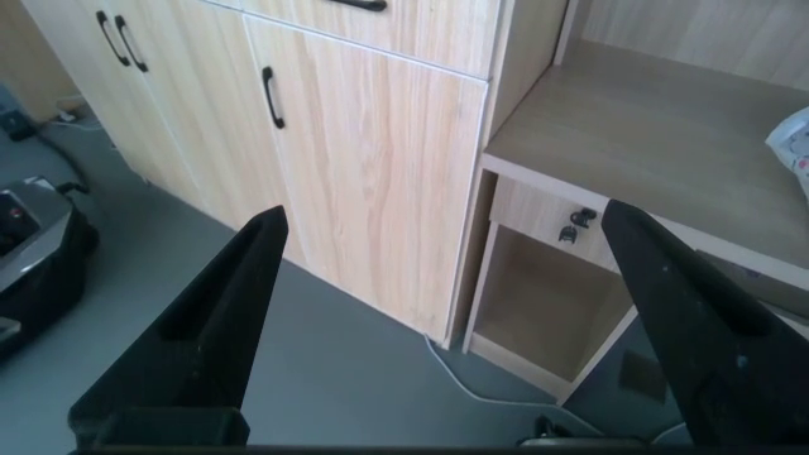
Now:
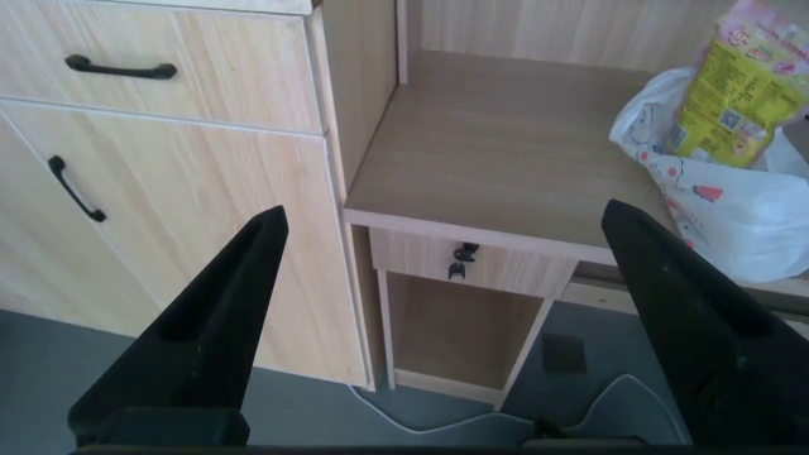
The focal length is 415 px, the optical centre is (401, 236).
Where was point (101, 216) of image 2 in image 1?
[281, 124]
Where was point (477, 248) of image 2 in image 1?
[594, 215]
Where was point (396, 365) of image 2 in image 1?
[475, 329]
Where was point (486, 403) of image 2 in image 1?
[549, 395]
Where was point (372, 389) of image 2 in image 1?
[445, 347]
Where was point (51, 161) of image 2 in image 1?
[263, 70]
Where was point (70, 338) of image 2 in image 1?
[213, 232]
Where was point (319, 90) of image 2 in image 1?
[497, 39]
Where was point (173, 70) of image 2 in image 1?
[384, 4]
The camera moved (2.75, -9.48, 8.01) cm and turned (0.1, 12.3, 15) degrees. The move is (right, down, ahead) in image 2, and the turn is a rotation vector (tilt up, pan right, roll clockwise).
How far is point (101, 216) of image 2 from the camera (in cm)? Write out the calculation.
Same point in image 1: (281, 124)
Lens distortion: small
Corrected for the turn = (281, 124) rotated by (-0.1, -12.3, -15) degrees = (149, 164)
Shift in y = 164 - 216 = -52 px
Pixels from centre = 164 - 236 = -72 px
Depth = (focal length × move down - pixels from centre × move ahead) / shift = (415 × (-9.48) - (-72) × 8.01) / (-52) = (-3934.2 - (-576.72)) / (-52) = -3357.48 / (-52) = 64.6 cm
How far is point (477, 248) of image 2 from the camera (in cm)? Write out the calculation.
Same point in image 1: (594, 215)
Lens distortion: small
Corrected for the turn = (594, 215) rotated by (-0.1, -12.3, -15) degrees = (484, 182)
Shift in y = 182 - 248 = -66 px
Pixels from centre = 182 - 236 = -54 px
Depth = (focal length × move down - pixels from centre × move ahead) / shift = (415 × (-9.48) - (-54) × 8.01) / (-66) = (-3934.2 - (-432.54)) / (-66) = -3501.66 / (-66) = 53.1 cm
